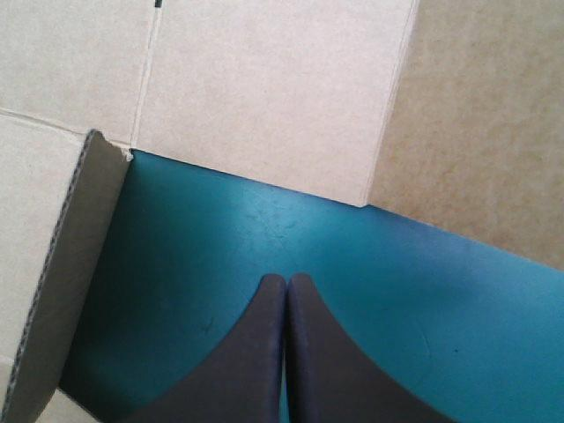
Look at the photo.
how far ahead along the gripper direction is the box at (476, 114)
25 mm
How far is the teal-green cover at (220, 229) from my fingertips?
67 mm
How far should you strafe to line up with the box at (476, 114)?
right by 56 mm
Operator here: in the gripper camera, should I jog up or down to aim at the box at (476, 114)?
up
